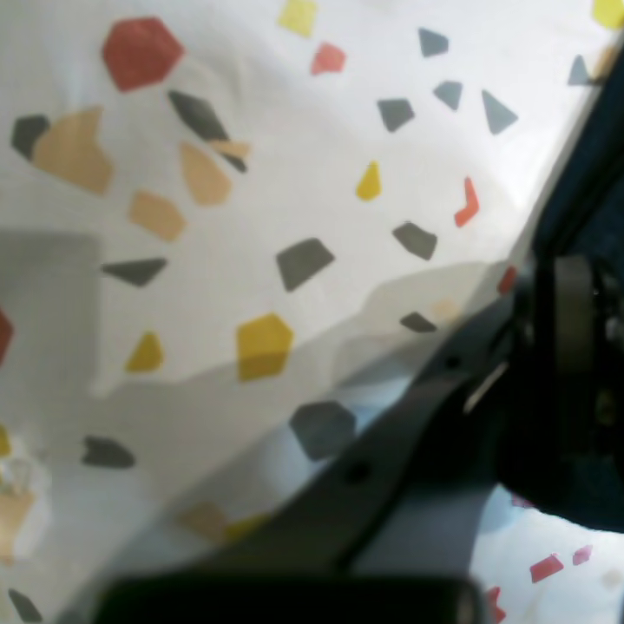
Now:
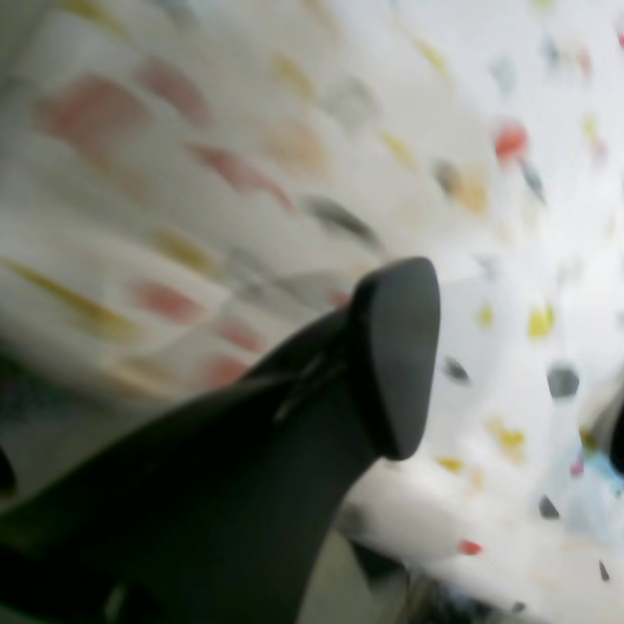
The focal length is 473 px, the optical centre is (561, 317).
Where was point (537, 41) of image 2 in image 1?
out of view
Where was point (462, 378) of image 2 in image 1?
[116, 459]
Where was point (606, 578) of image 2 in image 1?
out of view
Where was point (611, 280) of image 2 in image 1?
[383, 254]
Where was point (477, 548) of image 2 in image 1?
out of view
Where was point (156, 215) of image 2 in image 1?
out of view
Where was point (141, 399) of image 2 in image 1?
out of view
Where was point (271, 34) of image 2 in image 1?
out of view
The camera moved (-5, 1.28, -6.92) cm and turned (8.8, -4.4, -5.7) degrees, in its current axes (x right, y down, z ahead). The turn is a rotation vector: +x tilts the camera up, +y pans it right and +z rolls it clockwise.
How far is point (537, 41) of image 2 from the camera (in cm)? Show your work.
Same point in image 1: out of view, so can't triangulate
Depth by eye ≈ 16.1 cm
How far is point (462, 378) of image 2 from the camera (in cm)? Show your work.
Same point in image 1: (116, 459)
Lens distortion: too large to triangulate
Depth by eye ≈ 16.4 cm
